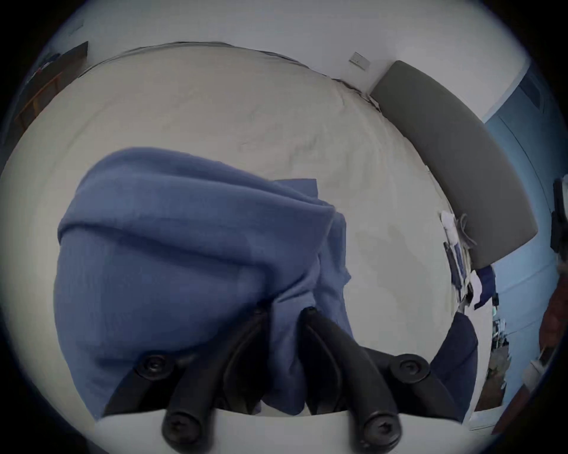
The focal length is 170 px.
[request] The surface at (314, 124) or the blue shirt at (183, 245): which one is nearer the camera?
[reply] The blue shirt at (183, 245)
[request] How much distance separates the camera from the surface at (193, 143), in cm?
[reply] 15.2 cm
[request] how far away is the surface at (281, 259) from the camera in this shot
Use cm.
[reply] 11.3 cm
[request] Less than 10 cm from the camera: is that where the surface at (281, 129) is? Return a boolean.
[reply] False
